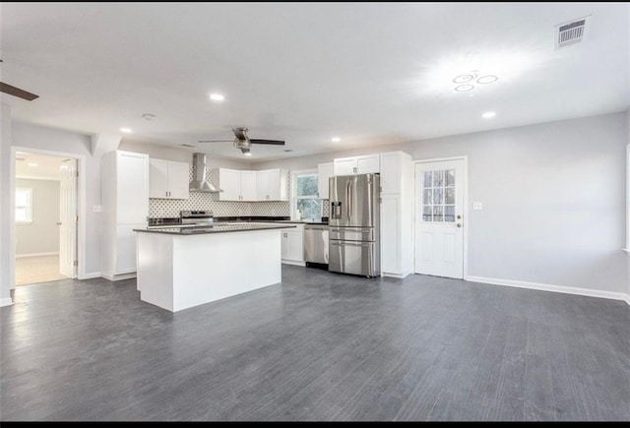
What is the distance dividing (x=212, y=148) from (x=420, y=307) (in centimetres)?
499

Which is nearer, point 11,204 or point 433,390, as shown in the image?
point 433,390

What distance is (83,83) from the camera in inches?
121

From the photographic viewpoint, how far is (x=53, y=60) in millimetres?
2611

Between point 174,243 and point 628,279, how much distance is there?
5.72 meters

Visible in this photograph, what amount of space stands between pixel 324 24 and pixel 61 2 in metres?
1.65

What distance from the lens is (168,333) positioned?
2912 millimetres

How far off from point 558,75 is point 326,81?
2.24 metres

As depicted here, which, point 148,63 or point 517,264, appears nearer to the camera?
point 148,63

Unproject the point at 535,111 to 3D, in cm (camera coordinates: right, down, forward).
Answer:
(291, -135, 396)

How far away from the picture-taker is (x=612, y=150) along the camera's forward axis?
13.2 feet

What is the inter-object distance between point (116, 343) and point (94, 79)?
255 centimetres

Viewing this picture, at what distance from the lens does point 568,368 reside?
7.38 ft

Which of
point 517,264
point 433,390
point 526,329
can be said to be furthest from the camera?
point 517,264

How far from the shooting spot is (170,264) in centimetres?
354

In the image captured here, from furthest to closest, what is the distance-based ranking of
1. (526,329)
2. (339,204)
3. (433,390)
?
(339,204)
(526,329)
(433,390)

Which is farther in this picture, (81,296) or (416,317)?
(81,296)

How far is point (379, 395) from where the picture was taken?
6.31ft

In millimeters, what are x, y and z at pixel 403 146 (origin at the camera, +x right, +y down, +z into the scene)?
(1678, -1294, 5730)

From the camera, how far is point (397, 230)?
17.3 feet

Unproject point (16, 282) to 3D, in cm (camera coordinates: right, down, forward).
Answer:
(-488, 113, 492)

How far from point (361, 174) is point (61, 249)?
5.86m

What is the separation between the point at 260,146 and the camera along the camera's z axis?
5.98m
